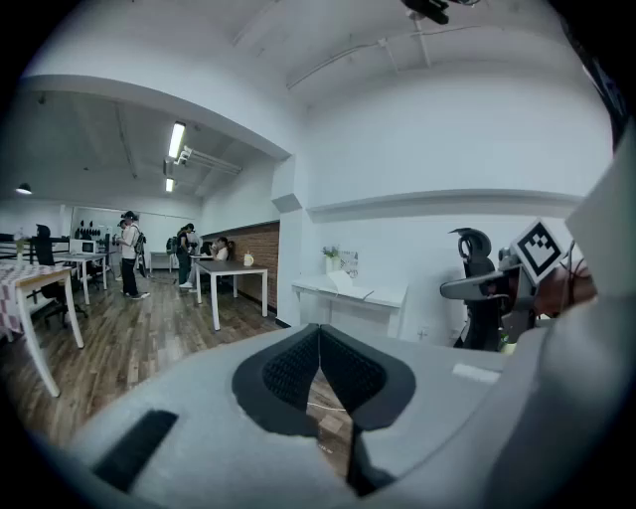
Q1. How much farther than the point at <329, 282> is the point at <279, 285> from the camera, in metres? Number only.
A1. 0.69

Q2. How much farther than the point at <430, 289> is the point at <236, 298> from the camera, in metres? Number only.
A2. 1.62

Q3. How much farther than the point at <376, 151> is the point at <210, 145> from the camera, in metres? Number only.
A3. 1.23

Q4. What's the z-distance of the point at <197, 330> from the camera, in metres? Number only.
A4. 1.40

